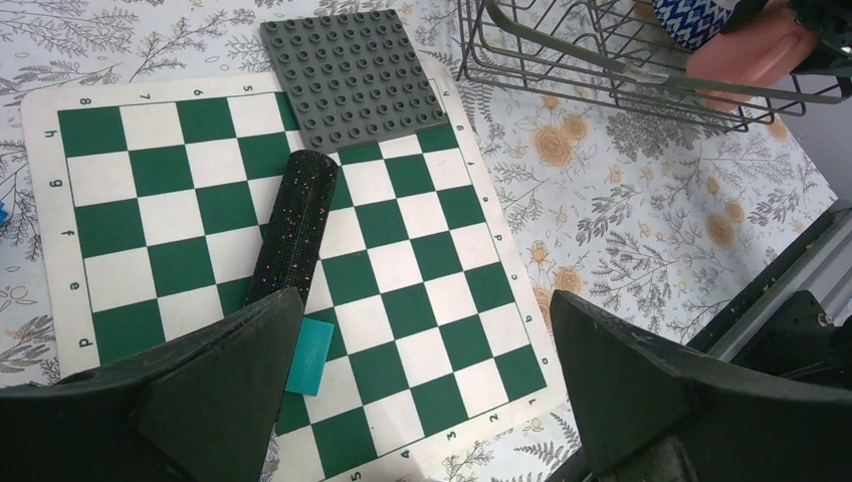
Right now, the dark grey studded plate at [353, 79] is 28.4 cm from the gripper tips.
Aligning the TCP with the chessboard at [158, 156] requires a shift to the left.
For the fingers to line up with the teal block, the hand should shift 7.4 cm left.
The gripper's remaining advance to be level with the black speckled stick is 9.6 cm.
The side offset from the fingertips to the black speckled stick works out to 9.0 cm left.
